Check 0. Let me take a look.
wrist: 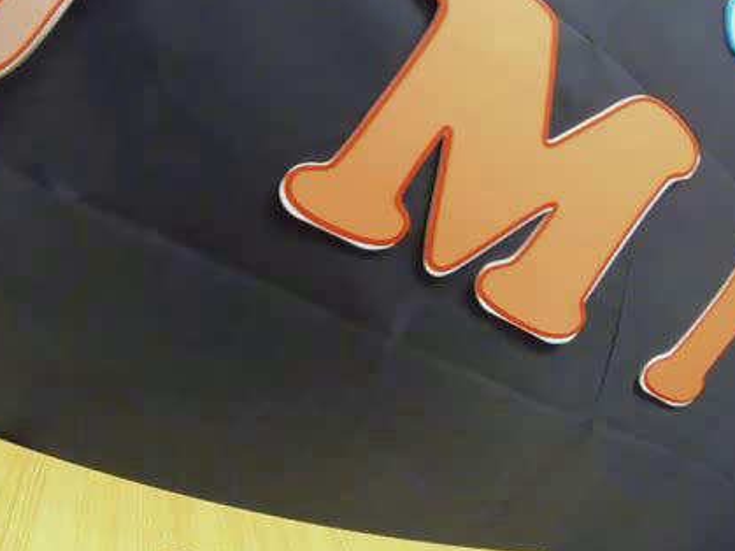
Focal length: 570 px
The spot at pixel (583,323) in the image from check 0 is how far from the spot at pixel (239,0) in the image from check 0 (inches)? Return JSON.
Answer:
{"estimate_in": 19.8}
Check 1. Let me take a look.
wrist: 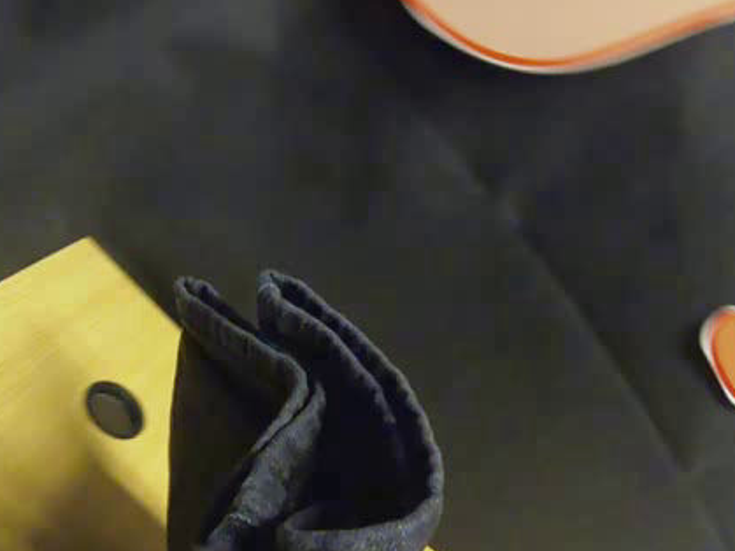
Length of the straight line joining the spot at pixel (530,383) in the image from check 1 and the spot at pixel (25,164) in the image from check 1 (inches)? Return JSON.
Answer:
{"estimate_in": 21.8}
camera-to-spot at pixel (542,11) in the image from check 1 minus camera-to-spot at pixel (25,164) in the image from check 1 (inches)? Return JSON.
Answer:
{"estimate_in": -7.2}
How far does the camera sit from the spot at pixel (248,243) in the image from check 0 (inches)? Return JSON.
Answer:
{"estimate_in": 18.9}
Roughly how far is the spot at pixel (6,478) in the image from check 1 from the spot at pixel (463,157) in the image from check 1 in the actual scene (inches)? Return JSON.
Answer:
{"estimate_in": 16.7}
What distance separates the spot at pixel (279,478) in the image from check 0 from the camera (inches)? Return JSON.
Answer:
{"estimate_in": 24.5}
